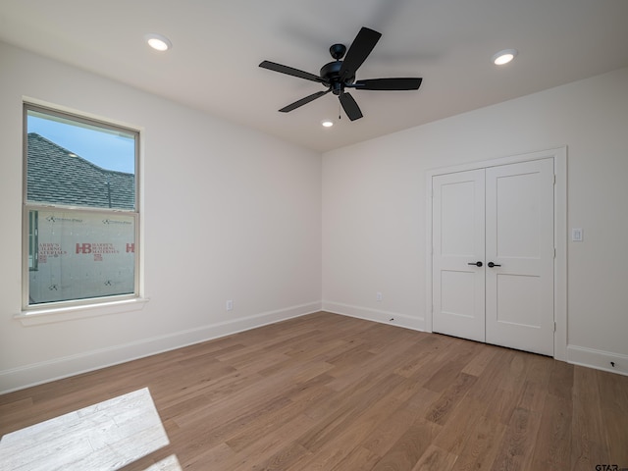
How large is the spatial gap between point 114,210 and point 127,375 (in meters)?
1.62

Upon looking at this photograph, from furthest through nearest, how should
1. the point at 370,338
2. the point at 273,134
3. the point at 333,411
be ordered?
the point at 273,134
the point at 370,338
the point at 333,411

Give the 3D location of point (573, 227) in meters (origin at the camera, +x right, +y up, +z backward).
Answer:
(2.62, 0.08, -2.99)

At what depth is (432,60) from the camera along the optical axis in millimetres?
2605

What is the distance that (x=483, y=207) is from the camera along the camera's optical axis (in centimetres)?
355

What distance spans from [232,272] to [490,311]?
10.6 ft

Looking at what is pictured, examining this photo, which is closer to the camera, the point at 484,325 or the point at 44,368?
the point at 44,368

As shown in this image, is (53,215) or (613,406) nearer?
(613,406)

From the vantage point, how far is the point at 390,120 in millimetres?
3867

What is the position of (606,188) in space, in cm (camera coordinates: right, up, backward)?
(280, 45, -282)

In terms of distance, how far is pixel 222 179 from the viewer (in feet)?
12.6

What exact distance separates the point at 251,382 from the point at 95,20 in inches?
121

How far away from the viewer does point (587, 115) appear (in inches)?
115

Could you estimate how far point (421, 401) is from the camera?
228 cm

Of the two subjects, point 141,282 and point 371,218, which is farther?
point 371,218

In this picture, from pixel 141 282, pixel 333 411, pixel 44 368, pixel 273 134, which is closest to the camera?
pixel 333 411

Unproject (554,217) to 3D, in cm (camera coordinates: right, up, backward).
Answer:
(251, 19, -308)

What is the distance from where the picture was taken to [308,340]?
3672 mm

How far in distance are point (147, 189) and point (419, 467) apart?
3.35 meters

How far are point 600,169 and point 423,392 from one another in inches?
107

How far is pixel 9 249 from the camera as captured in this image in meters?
2.44

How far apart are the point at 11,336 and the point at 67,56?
7.96 ft

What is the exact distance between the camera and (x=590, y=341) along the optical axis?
2889mm
